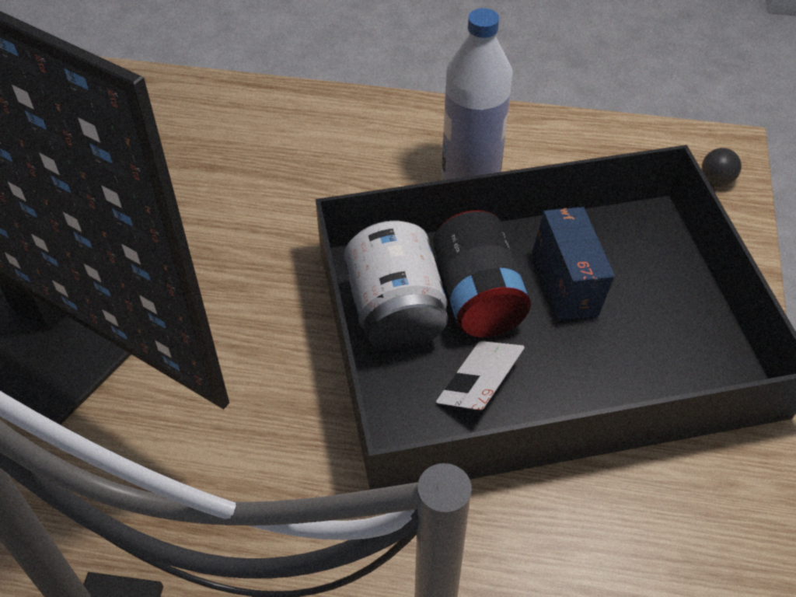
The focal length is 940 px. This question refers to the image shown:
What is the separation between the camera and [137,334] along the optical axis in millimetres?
773

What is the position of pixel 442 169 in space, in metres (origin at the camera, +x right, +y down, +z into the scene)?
(0.050, -0.145, 1.062)

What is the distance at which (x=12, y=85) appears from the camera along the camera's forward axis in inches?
23.55

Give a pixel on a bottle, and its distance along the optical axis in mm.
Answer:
(476,101), 952 mm

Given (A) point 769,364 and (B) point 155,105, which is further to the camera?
(B) point 155,105

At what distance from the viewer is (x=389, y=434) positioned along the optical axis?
866 millimetres

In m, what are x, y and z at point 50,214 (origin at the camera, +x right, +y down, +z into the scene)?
(-0.260, -0.063, 0.704)

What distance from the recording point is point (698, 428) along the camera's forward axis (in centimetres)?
85.5

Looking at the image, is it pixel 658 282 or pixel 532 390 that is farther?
pixel 658 282

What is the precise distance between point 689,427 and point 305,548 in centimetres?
35.8

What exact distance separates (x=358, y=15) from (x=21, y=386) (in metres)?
1.79

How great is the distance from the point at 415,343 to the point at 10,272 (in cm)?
37.7

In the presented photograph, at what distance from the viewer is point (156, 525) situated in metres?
0.81

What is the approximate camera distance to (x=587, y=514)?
2.688 feet

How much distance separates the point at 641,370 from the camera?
35.83 inches

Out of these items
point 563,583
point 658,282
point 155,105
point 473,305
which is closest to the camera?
point 563,583

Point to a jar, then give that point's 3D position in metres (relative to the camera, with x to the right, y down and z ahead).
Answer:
[396,286], at (-0.002, -0.011, 0.865)

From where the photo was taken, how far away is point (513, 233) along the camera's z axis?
1.02 meters

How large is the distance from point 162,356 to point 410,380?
245 mm
